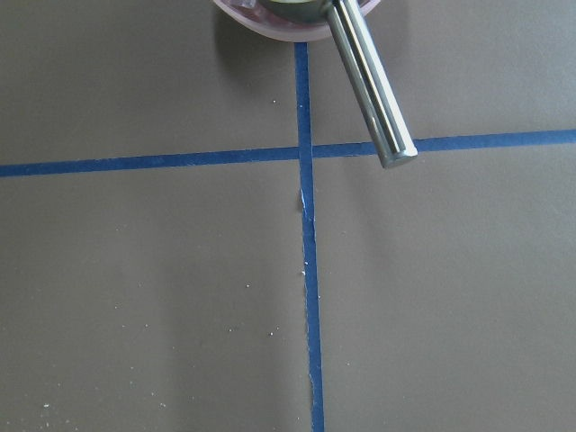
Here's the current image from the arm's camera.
Distance of pixel (209,227) from the lens (centimetres)? Just the number.
33.8
In this picture, how far from the camera is the metal utensil near (369,85) (centimetres)? Just the number.
21.6
how far away is pixel (78,353) from the camera in this shot
I need it in centimetres. Just the number.
35.2
depth of pixel (167,261)
I need it in centimetres. Just the number.
34.2
Could you tell me how far apart the metal utensil near (369,85) and pixel (325,301) really are (centimetres)? Just the number.
17.9
